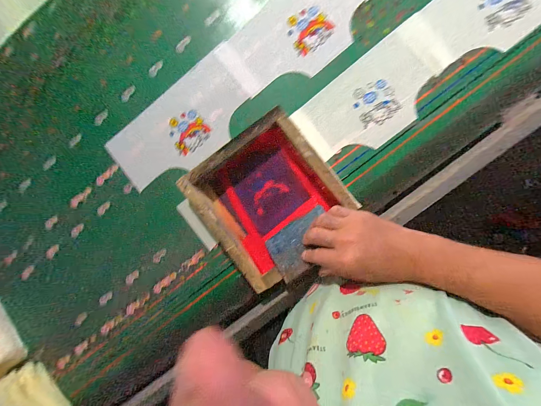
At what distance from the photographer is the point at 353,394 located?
0.212m

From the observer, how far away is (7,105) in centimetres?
41.0

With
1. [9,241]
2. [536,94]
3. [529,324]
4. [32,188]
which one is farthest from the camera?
[536,94]

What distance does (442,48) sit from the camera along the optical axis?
1.346 ft

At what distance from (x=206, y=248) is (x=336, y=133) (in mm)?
337

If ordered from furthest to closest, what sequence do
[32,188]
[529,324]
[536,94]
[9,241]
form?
[536,94]
[32,188]
[529,324]
[9,241]

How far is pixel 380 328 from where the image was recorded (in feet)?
0.860

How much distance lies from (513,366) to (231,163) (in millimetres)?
424

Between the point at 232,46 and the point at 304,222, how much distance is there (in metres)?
0.365

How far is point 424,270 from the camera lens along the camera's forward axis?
28.6cm

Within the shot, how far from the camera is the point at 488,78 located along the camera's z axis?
404 mm

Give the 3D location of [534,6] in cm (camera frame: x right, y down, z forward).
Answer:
(45.1, -33.6, 39.3)

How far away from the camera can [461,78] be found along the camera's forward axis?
1.342 feet

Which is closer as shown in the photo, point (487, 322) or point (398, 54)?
point (487, 322)

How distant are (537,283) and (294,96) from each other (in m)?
0.437

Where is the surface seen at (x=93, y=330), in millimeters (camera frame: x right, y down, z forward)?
(-330, 238, 429)

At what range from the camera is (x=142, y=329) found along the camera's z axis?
1.549ft

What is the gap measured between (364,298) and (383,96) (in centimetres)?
35.4

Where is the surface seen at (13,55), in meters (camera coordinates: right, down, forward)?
(-0.497, -0.286, 0.446)

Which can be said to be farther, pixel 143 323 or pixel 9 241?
pixel 143 323

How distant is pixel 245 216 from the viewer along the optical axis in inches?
17.70

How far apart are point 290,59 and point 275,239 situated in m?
0.340

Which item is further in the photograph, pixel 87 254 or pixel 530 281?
pixel 87 254
